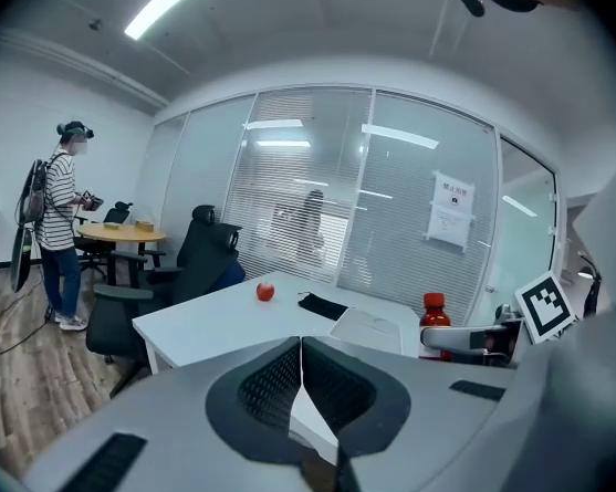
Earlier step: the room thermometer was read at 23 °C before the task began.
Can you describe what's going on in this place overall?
This looks like an office room with a wooden-style floor, a white table and glass partition walls with blinds. A person wearing a backpack and headgear stands on the left near a round table, holding a device. A gripper reaches in from the bottom of the view, and there is a black-and-white square marker on the right.
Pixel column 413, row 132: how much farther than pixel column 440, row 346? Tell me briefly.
86.4 centimeters more distance.
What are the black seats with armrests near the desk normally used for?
They are normally used for sitting on while working at a desk or table.
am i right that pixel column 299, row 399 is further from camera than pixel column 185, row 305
No
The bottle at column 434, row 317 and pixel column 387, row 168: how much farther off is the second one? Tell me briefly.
Depth difference is 87.6 centimeters.
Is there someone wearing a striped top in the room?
Yes, on the left.
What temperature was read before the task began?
23 °C
